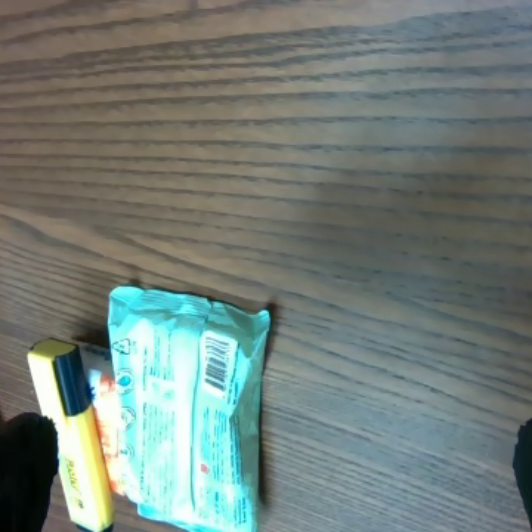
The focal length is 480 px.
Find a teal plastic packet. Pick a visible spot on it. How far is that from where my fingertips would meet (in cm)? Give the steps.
Where the fingertips would meet: pixel (287, 440), depth ≈ 9.5 cm
Teal plastic packet: pixel (189, 342), depth ≈ 21.5 cm
Ahead = object depth − fingertip depth = 21.5 − 9.5 = 12.0 cm
Right of the fingertips ≈ -4.4 cm
Down from the fingertips ≈ 0.0 cm
Total distance = √(ahead² + right² + down²) = √(12.0² + (-4.4)² + 0.0²) = 12.8 cm
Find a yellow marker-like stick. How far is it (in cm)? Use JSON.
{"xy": [58, 374], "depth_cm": 22.2}
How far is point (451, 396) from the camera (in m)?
0.200
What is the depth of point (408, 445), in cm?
21.5
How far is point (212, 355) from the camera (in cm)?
21.3
